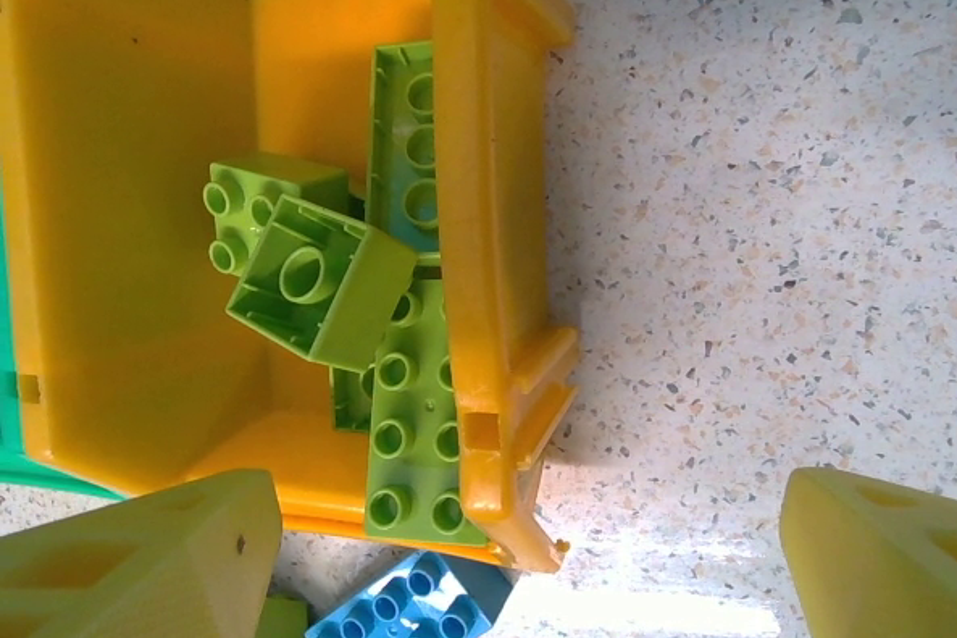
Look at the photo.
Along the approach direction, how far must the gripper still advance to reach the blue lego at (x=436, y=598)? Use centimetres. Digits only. 5.9
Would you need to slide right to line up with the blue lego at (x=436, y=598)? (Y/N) N
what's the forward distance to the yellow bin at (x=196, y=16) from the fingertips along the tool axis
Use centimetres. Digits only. 12.9
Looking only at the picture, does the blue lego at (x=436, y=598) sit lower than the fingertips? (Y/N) Y
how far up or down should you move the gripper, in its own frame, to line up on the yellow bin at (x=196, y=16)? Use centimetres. up 5.6
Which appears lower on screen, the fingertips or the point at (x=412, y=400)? the fingertips
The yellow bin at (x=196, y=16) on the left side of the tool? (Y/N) Y
